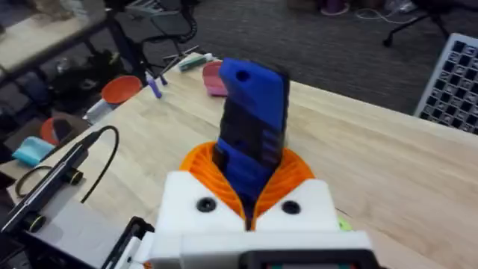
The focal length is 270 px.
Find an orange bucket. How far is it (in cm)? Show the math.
Location: (123, 87)
Endpoints: (105, 99), (137, 78)
Apparent size = √((137 - 105)² + (99 - 78)²) = 38 px
Actual size ≈ 14.5 cm
Depth = focal length · actual size / apparent size = 270 · 14.5 / 38 = 103.0 cm
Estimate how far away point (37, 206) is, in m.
0.320
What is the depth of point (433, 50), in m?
2.319
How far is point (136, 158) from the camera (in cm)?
75.7
